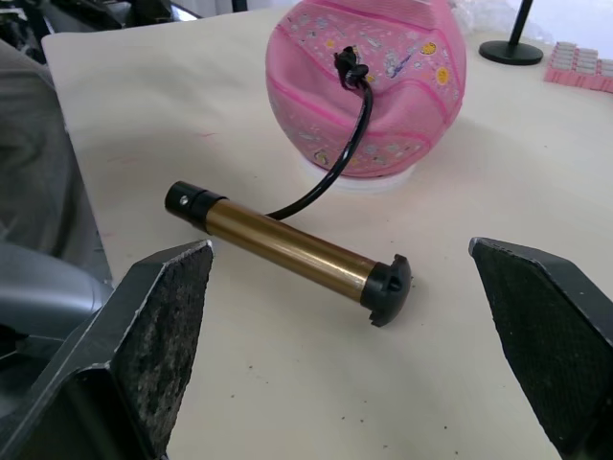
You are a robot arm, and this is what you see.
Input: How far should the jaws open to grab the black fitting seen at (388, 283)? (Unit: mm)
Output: I'd put it at 26 mm.
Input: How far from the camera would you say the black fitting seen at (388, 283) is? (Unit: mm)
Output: Looks like 220 mm.
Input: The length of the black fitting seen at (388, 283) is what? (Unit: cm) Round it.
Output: Looks like 5 cm.
